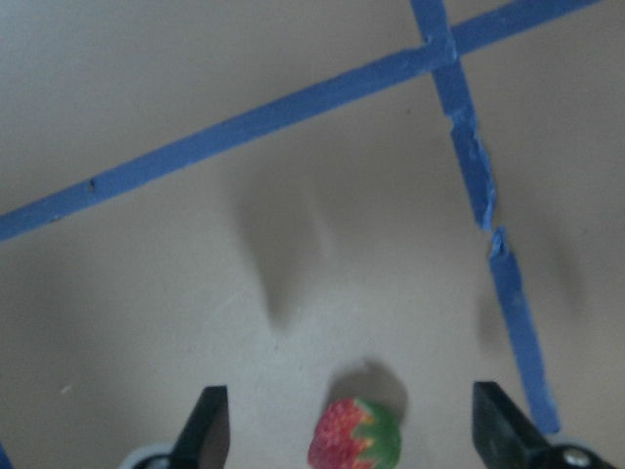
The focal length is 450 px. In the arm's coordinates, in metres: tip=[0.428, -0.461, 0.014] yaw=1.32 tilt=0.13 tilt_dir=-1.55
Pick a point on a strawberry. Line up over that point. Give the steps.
Strawberry: pixel (356, 432)
Going straight down, the gripper lands at: (351, 376)
Gap right in the image: about 0.003 m
Gap up in the image: about -0.013 m
Image right, in the arm's axes = (cos(yaw), sin(yaw)) = (cos(1.32), sin(1.32)) = (0.248, 0.969)
Image up, in the arm's axes = (-sin(yaw), cos(yaw)) = (-0.969, 0.248)
Move = gap right * image right + gap up * image up = 0.003 * (0.248, 0.969) + (-0.013) * (-0.969, 0.248) = (0.013, 0.000) m
Goal = tip + move = (0.428, -0.461) + (0.013, 0.000) = (0.441, -0.461) m
Distance to move = sqrt(0.013^2 + 0.000^2) = 0.013 m
Lined up already (within 0.02 m)? 0.013 < 0.02, so yes
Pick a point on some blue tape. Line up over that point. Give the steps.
Blue tape: pixel (504, 268)
Going straight down, the gripper lands at: (351, 376)
Gap right in the image: about 0.056 m
Gap up in the image: about 0.043 m
Image right, in the arm's axes = (cos(yaw), sin(yaw)) = (cos(1.32), sin(1.32)) = (0.248, 0.969)
Image up, in the arm's axes = (-sin(yaw), cos(yaw)) = (-0.969, 0.248)
Move = gap right * image right + gap up * image up = 0.056 * (0.248, 0.969) + 0.043 * (-0.969, 0.248) = (-0.028, 0.065) m
Goal = tip + move = (0.428, -0.461) + (-0.028, 0.065) = (0.400, -0.396) m
Distance to move = sqrt((-0.028)^2 + 0.065^2) = 0.071 m
Lined up already (within 0.02 m)? 0.071 >= 0.02, so no
